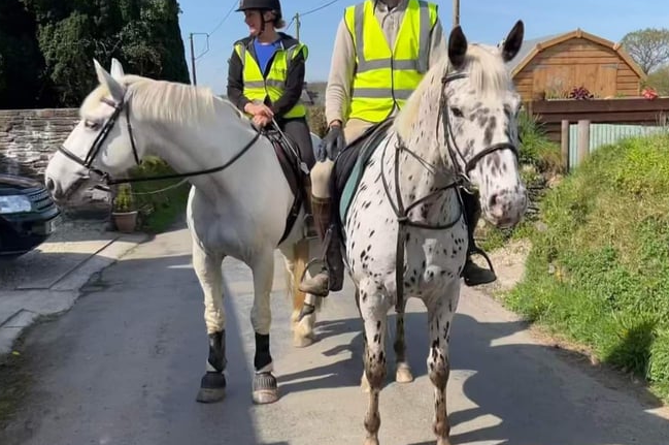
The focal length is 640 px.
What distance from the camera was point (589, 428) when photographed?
4.04 m

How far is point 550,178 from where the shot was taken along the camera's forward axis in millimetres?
9102

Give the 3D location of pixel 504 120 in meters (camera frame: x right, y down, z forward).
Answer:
(0.70, -0.42, 2.63)

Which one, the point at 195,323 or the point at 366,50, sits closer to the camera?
the point at 366,50

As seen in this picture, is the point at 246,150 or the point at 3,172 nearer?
the point at 246,150

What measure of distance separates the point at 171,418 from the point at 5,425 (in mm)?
1084

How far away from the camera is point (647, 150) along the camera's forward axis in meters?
6.31

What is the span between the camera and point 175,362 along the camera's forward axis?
5.40 metres

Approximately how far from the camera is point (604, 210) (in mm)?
6074

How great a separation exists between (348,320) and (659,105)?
24.0 feet

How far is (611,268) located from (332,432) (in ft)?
10.1

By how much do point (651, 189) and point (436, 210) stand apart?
338 cm

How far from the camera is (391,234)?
3.39m

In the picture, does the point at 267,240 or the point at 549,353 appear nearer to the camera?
the point at 267,240

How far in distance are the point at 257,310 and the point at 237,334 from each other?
166 centimetres

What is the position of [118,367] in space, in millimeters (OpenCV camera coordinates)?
(-1803, 1202, 5304)

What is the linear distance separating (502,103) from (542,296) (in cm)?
404

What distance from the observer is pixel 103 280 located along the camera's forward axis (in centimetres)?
870

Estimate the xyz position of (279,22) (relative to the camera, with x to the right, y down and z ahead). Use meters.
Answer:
(-0.42, -1.55, 4.92)

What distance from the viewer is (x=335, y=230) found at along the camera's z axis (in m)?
4.14

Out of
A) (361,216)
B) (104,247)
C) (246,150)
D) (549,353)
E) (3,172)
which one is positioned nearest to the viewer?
(361,216)

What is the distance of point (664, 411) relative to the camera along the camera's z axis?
13.8ft

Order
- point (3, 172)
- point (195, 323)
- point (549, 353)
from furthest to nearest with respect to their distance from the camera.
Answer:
point (3, 172), point (195, 323), point (549, 353)
